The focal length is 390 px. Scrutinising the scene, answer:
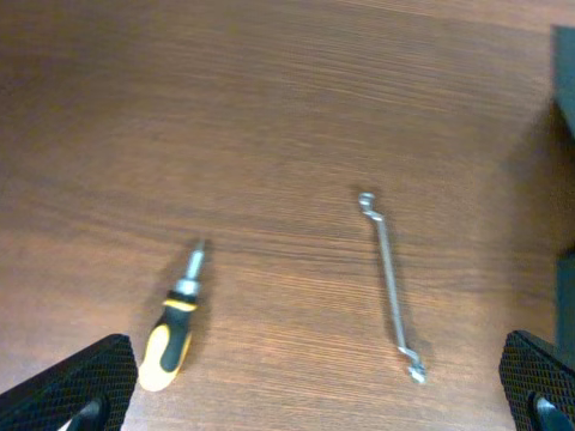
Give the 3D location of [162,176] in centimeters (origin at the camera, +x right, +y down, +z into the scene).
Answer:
(-11.2, -3.5, 36.3)

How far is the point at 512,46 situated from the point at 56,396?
1.495 feet

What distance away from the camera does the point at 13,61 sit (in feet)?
1.297

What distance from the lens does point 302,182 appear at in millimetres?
356

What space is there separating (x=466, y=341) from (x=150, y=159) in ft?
1.063

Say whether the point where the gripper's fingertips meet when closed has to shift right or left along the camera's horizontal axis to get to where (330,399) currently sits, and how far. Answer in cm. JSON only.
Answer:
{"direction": "right", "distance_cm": 2.8}

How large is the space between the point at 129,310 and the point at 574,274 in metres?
0.375

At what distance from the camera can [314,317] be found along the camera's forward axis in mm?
330

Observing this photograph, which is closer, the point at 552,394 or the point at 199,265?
the point at 552,394

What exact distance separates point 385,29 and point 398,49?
0.086 feet

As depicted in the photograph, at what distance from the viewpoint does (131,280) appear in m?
0.345

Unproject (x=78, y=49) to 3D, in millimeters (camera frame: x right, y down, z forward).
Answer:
(-203, -162, 395)

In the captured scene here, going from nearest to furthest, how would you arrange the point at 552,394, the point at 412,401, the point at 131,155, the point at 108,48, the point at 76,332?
the point at 552,394, the point at 412,401, the point at 76,332, the point at 131,155, the point at 108,48

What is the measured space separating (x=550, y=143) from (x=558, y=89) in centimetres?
6.0

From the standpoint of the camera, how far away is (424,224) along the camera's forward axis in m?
0.342

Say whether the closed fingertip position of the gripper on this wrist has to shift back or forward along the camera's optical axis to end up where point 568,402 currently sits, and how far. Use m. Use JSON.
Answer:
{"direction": "back", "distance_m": 0.028}

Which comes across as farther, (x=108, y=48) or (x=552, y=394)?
(x=108, y=48)

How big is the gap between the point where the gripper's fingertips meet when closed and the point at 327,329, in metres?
0.243

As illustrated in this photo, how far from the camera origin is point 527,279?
327mm

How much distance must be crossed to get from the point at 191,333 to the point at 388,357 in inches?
6.58

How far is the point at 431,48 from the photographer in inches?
14.94

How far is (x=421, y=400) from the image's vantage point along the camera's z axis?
31.2 cm

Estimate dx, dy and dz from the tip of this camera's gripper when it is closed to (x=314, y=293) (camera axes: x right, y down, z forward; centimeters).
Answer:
(1.6, 3.4, 24.0)

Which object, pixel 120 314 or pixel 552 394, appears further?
pixel 120 314

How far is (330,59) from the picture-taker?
38.2 cm

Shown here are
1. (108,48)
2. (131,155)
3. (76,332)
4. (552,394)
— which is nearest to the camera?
(552,394)

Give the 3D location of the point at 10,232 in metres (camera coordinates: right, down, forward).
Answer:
(-0.241, 0.015, 0.359)
